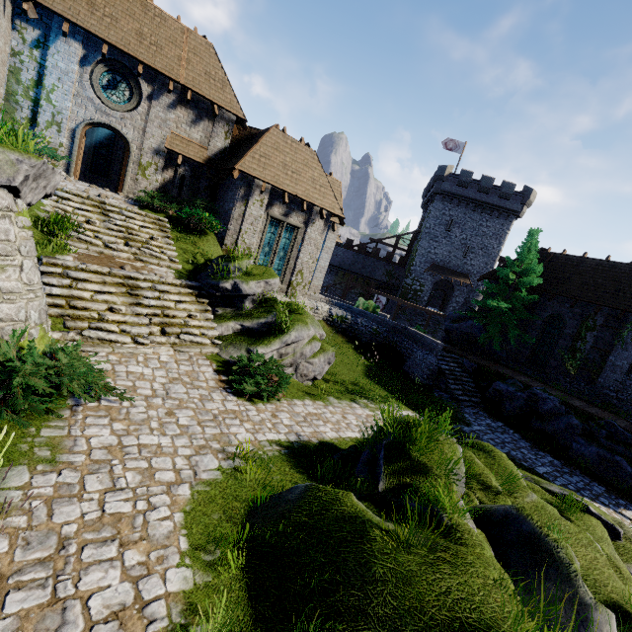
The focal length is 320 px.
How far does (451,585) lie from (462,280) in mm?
40613

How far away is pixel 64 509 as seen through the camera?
13.7ft

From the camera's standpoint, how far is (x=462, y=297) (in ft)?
134

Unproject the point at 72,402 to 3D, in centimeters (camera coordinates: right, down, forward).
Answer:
(-478, 170, 621)

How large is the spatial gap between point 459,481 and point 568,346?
21.0 meters

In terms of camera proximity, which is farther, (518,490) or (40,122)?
(40,122)

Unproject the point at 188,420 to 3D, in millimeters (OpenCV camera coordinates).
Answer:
(-2866, 2335, 7082)

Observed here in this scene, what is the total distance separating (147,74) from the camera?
14.8 m

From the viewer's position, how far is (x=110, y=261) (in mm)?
10742

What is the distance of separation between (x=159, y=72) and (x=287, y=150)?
22.0ft

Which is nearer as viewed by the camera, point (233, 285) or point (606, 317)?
point (233, 285)

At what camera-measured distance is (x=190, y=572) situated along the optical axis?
399cm

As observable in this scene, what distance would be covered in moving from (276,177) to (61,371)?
45.4 ft

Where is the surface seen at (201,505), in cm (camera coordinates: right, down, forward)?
(-183, 304, 508)

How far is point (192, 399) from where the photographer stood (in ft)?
26.1

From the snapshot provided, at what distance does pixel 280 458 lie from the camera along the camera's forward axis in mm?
7008

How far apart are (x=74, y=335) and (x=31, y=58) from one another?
511 inches

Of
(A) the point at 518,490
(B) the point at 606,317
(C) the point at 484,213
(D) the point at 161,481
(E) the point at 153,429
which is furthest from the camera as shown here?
(C) the point at 484,213

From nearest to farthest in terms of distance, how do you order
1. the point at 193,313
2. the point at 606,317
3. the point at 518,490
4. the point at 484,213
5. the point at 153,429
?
1. the point at 153,429
2. the point at 518,490
3. the point at 193,313
4. the point at 606,317
5. the point at 484,213

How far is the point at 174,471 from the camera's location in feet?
18.0

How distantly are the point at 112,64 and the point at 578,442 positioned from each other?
87.9 ft

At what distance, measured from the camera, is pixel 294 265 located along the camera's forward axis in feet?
62.1

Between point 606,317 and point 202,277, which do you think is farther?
point 606,317
